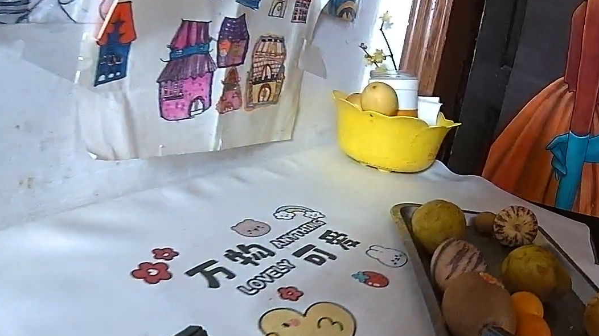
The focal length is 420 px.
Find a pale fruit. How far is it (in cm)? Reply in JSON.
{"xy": [380, 99], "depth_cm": 58.5}
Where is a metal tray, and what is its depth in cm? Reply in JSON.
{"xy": [563, 312], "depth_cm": 34.9}
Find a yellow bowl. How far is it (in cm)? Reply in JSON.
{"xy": [376, 140], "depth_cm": 62.8}
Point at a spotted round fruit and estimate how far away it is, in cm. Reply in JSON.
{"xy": [516, 227], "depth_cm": 45.3}
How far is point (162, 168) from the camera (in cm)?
43.2
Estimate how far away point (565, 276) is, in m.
0.34
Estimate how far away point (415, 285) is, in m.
0.36
